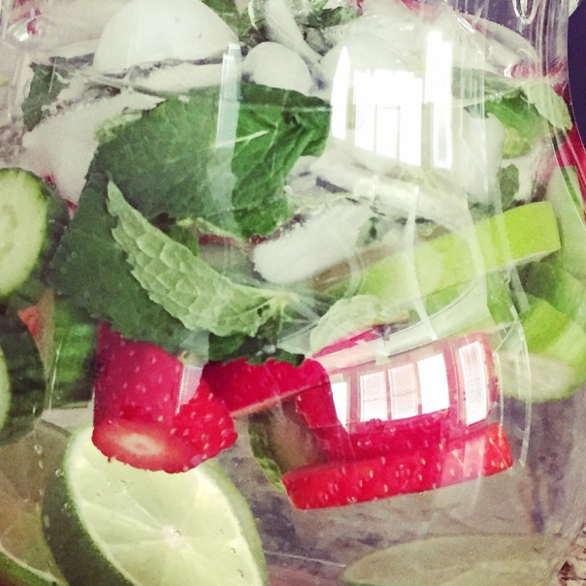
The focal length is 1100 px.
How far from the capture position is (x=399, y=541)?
14.6 inches

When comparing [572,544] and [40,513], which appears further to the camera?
[572,544]

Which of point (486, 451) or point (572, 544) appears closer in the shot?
point (486, 451)

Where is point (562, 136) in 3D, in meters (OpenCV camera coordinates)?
(0.10, -0.06, 0.42)

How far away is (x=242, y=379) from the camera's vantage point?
342mm

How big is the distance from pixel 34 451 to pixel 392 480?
0.12 metres

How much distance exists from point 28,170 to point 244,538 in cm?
14

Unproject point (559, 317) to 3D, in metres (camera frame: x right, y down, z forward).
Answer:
(0.09, 0.01, 0.39)

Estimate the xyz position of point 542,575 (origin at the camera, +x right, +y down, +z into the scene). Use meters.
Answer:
(0.09, 0.11, 0.43)

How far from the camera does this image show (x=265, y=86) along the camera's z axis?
35 cm

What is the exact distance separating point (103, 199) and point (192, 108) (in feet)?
0.13

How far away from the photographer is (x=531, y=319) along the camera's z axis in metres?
0.38

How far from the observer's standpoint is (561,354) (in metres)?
0.39

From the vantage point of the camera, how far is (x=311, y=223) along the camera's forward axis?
0.34m

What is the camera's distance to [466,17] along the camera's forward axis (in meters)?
0.39

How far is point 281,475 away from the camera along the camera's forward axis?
13.8 inches

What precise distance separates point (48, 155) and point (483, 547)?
200mm

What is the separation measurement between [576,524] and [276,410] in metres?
0.15

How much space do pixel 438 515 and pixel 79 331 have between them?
0.44 feet

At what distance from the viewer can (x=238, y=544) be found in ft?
1.16

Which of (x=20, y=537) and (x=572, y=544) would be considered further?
(x=572, y=544)
